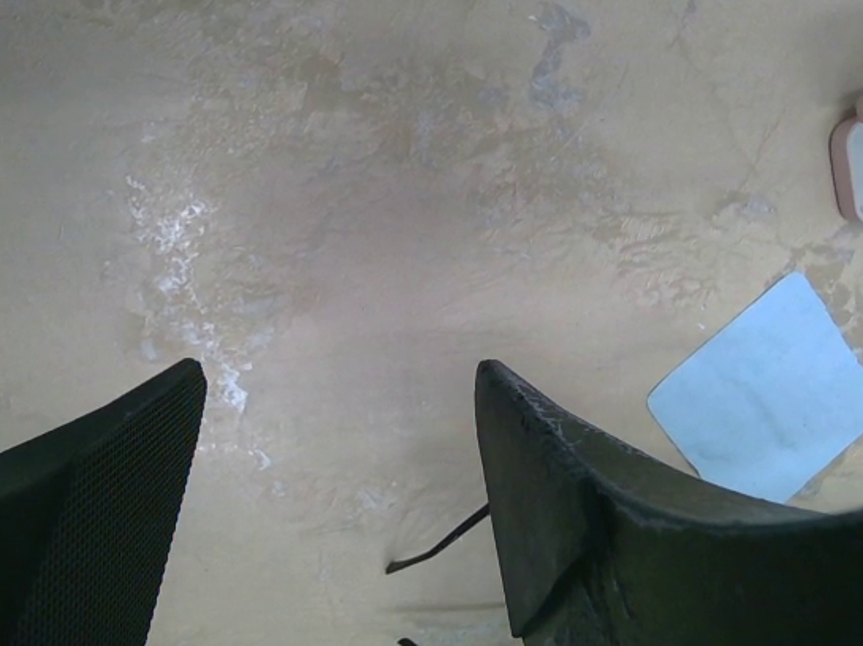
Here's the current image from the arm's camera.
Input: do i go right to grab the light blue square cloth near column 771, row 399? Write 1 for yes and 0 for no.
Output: 1
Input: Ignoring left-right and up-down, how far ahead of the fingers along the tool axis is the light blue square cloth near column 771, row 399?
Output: About 13 centimeters along the axis.
